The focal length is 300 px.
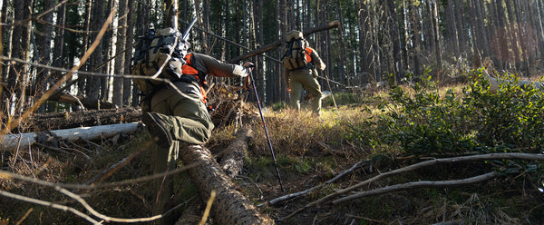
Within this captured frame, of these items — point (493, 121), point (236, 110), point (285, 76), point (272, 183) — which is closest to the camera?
point (493, 121)

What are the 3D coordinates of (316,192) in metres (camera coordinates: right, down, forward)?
(0.49, 0.87, 3.22)

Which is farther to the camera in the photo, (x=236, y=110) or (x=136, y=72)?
(x=236, y=110)

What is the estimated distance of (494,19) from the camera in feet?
102

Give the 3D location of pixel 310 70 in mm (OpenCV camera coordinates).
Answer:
(1014, -1109, 7781)

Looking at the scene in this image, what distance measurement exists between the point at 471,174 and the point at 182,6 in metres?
27.8

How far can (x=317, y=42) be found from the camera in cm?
3008

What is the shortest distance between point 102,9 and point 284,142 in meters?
11.3

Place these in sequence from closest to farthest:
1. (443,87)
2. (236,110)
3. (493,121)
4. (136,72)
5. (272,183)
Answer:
(493,121) < (136,72) < (272,183) < (236,110) < (443,87)

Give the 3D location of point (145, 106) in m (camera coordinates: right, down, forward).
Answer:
(-1.64, -0.08, 3.84)

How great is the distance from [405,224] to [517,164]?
3.25 ft

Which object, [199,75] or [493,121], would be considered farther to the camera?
[199,75]

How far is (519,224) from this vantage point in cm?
207

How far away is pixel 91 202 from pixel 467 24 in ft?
169

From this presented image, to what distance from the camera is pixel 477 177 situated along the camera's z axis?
244 centimetres

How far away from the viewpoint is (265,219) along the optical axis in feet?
8.10

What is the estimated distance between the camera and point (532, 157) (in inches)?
86.7

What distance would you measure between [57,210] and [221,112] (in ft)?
11.2

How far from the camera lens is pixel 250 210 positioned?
8.46ft

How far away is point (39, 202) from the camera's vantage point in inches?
38.8

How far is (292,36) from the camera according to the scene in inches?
296

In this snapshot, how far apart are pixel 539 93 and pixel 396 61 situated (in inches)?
399
